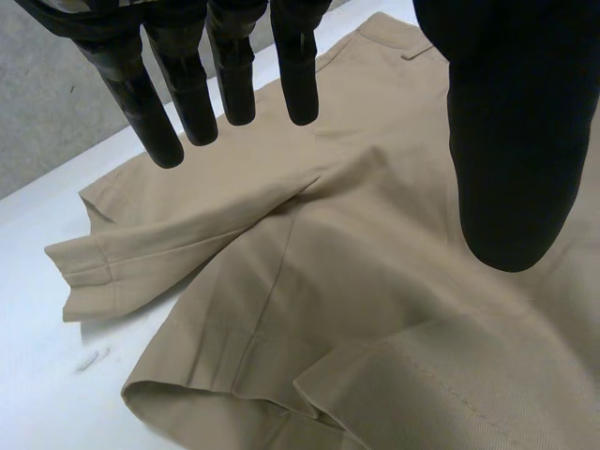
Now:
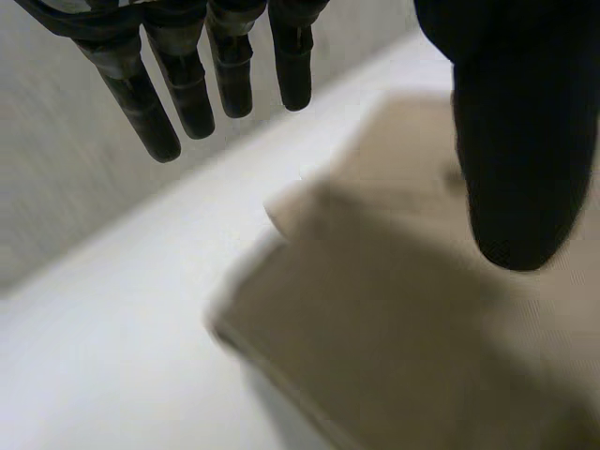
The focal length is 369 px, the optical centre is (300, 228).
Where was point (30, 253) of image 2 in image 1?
[4, 188]
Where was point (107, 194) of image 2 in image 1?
[77, 138]
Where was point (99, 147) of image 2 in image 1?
[70, 95]
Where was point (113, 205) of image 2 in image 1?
[83, 149]
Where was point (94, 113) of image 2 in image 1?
[66, 63]
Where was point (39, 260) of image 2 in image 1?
[13, 194]
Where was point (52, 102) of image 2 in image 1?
[26, 49]
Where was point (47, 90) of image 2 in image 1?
[21, 38]
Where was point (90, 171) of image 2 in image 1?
[62, 116]
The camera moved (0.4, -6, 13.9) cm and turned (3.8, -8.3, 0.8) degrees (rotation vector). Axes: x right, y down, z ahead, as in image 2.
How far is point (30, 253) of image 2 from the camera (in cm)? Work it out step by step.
Same point in image 1: (4, 188)
Lens distortion: small
With the camera's turn undone = (4, 188) rotated by (-3.8, 8.3, -0.8) degrees = (84, 219)
Parallax in x = 84 - 30 = 54 px
Pixels from centre = 84 - 300 = -216 px
Depth = (focal length × move right - pixels from centre × move ahead) / parallax = (369 × 0.4 - (-216) × 13.9) / 54 = (147.6 - (-3002.4)) / 54 = 3150 / 54 = 58.3 cm
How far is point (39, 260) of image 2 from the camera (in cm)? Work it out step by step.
Same point in image 1: (13, 194)
Lens distortion: small
With the camera's turn undone = (13, 194) rotated by (-3.8, 8.3, -0.8) degrees = (91, 224)
Parallax in x = 91 - 39 = 52 px
Pixels from centre = 91 - 300 = -209 px
Depth = (focal length × move right - pixels from centre × move ahead) / parallax = (369 × 0.4 - (-209) × 13.9) / 52 = (147.6 - (-2905.1)) / 52 = 3052.7 / 52 = 58.7 cm
